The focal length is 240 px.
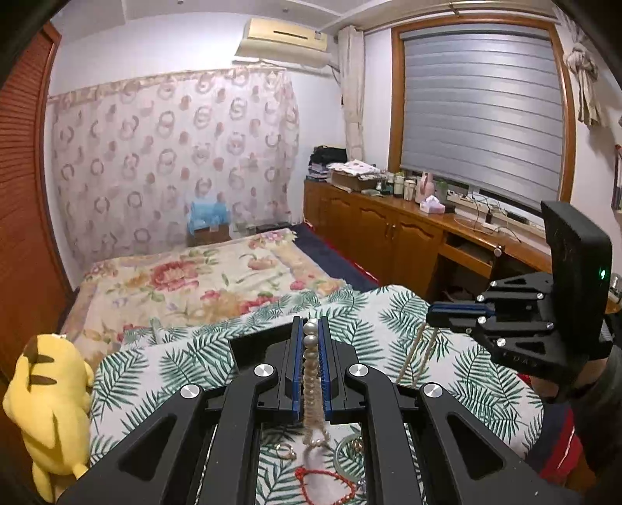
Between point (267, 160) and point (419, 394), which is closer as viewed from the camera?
point (419, 394)

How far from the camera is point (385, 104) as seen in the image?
1.712 m

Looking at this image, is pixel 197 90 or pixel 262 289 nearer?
pixel 262 289

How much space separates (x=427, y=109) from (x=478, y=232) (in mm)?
1099

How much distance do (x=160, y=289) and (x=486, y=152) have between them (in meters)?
2.111

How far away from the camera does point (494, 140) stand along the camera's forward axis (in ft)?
3.573

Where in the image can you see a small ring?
(286, 451)

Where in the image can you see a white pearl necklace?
(311, 373)

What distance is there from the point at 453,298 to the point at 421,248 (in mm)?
487

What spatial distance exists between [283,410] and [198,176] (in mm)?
2127

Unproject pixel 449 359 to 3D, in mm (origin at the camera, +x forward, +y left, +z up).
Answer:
(351, -247, -170)

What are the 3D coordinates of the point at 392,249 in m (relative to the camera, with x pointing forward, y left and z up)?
(1.583, -0.560, 0.103)

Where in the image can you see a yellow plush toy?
(51, 404)

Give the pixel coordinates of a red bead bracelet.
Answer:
(323, 482)

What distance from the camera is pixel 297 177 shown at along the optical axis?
2285 mm

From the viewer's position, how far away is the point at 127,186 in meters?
1.452

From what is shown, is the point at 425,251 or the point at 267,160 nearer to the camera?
the point at 425,251

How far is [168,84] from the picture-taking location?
125.9 centimetres

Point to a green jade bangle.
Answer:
[350,451]

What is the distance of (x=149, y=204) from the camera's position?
162.8 centimetres

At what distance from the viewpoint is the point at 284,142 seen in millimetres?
2021

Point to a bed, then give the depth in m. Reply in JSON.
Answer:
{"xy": [202, 280], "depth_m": 1.054}

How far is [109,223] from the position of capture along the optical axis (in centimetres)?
146.3
